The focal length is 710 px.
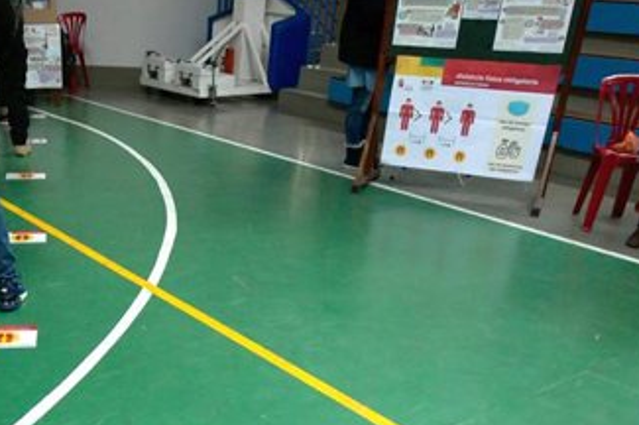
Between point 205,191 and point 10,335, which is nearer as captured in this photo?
point 10,335

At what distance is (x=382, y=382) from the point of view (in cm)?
280

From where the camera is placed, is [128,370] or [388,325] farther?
[388,325]

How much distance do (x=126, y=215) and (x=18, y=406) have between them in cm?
221

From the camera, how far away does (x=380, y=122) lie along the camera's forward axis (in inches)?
291

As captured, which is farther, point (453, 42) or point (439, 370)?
point (453, 42)

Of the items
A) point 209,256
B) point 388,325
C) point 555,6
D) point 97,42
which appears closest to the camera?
point 388,325

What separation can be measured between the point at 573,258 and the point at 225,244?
2.12 m

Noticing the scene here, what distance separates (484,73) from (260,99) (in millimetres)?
4631

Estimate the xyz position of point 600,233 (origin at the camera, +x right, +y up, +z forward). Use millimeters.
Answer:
(1904, -150, 4941)

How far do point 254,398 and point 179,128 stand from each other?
5020 mm

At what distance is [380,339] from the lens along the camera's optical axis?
3.16 metres

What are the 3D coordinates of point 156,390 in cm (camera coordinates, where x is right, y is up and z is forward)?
(-62, -67, 260)

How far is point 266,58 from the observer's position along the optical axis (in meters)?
9.38

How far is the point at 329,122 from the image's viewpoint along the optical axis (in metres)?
8.11

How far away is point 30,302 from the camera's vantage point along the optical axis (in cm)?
321

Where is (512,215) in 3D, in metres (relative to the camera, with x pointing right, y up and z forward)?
(1.38, -0.03, 5.18)

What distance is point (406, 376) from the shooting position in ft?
9.40

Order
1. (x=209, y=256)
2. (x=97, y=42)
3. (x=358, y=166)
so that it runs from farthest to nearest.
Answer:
(x=97, y=42) → (x=358, y=166) → (x=209, y=256)

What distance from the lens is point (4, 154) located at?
5712 millimetres

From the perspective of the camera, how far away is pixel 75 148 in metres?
6.08

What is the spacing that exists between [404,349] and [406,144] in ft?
8.64

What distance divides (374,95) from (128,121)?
10.4ft
